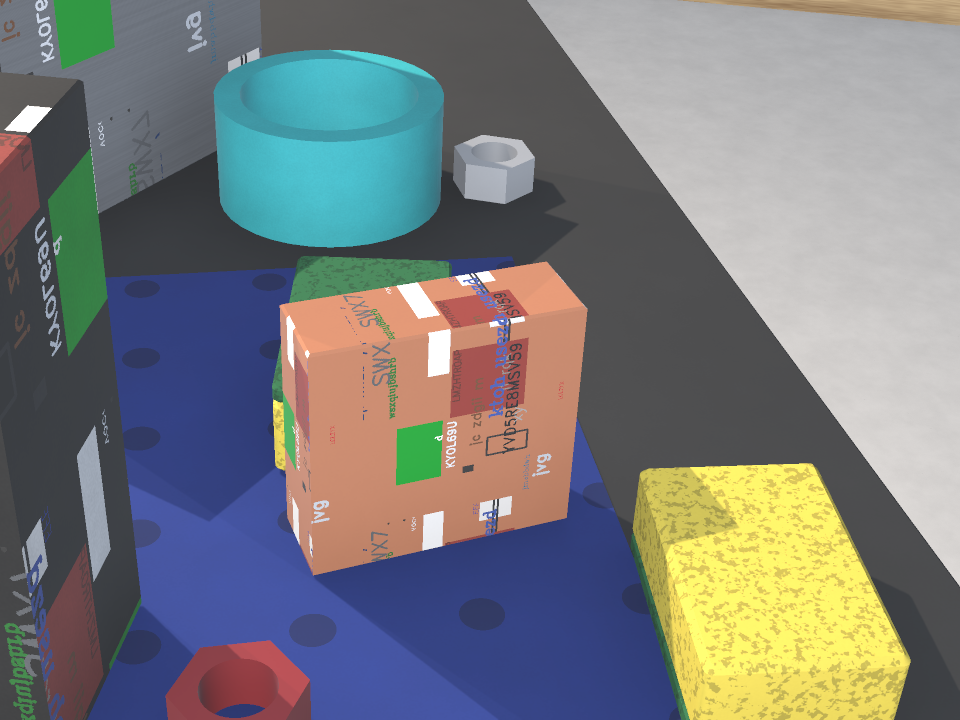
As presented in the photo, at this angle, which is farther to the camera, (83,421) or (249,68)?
(249,68)

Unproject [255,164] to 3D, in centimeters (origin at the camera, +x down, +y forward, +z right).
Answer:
(-8.0, 59.8, -9.2)

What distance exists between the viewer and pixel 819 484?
438mm

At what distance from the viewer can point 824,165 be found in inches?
97.54

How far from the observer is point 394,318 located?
0.413 metres

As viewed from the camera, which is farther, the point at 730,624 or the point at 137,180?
the point at 137,180

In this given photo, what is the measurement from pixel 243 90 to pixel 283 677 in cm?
32.1

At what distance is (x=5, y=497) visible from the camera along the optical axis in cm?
32.2

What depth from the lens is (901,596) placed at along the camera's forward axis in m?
0.445

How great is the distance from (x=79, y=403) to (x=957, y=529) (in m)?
1.485

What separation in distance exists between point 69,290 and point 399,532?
0.141 meters

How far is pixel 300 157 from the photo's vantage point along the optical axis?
0.588 metres

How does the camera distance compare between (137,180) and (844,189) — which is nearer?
(137,180)

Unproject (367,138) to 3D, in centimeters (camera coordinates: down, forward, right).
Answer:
(-8.9, 58.8, -4.5)

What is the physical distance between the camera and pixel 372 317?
413 millimetres

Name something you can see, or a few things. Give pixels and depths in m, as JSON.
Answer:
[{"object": "nut", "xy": [493, 169], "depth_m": 0.641}]

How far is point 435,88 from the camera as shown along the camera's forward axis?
633 mm

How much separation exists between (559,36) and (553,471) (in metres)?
2.565
